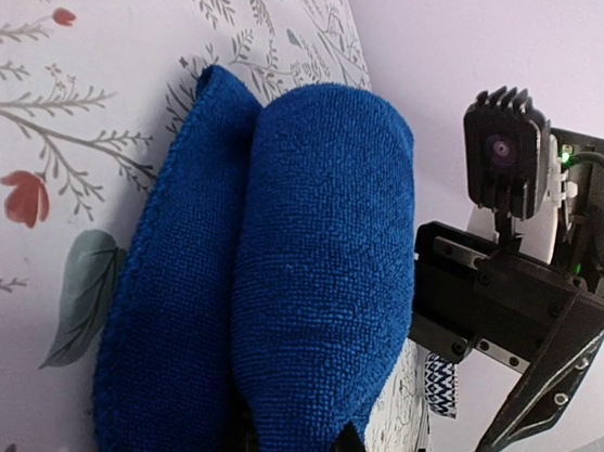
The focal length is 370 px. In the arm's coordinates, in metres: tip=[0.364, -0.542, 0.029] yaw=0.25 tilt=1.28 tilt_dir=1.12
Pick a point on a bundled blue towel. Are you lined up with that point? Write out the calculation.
Bundled blue towel: pixel (303, 292)
Spot straight below the gripper: (219, 412)
Offset right in the picture: about -0.023 m, after correcting for the viewing angle (in raw pixels, the point is right of the landing spot)
Offset up in the picture: about 0.031 m
Picture right, in the arm's axes = (cos(yaw), sin(yaw)) = (cos(0.25), sin(0.25)) = (0.969, 0.247)
Picture up, in the arm's axes = (-sin(yaw), cos(yaw)) = (-0.247, 0.969)
Move = offset right * picture right + offset up * picture up = -0.023 * (0.969, 0.247) + 0.031 * (-0.247, 0.969) = (-0.030, 0.024) m
Target = tip + move = (0.364, -0.542) + (-0.030, 0.024) = (0.334, -0.518) m
Distance to move = sqrt((-0.030)^2 + 0.024^2) = 0.038 m
Lined up (within 0.02 m)? 0.038 >= 0.02, so no
